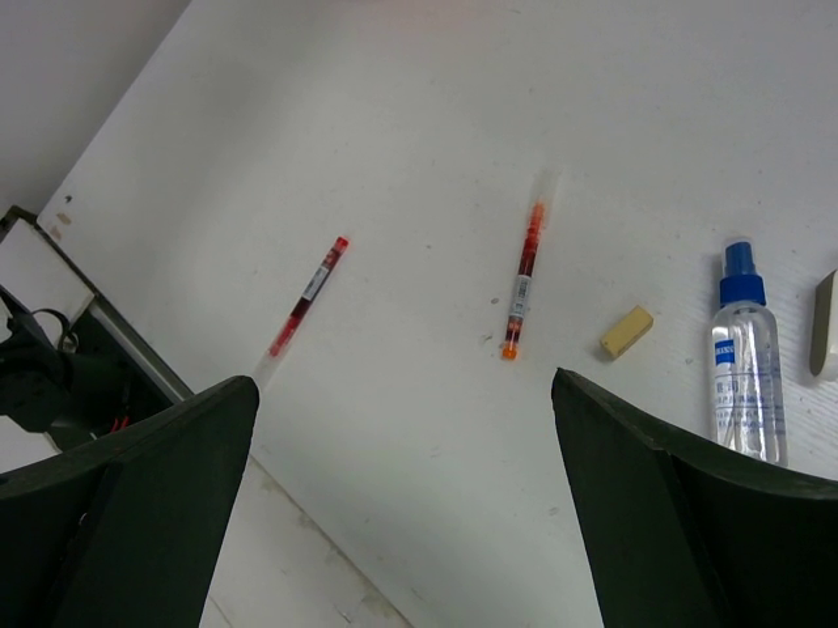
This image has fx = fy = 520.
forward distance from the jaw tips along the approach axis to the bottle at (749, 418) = 5.0 cm.
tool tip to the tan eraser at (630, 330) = 21.0 cm.
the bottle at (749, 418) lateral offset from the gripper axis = Right 17.7 cm.
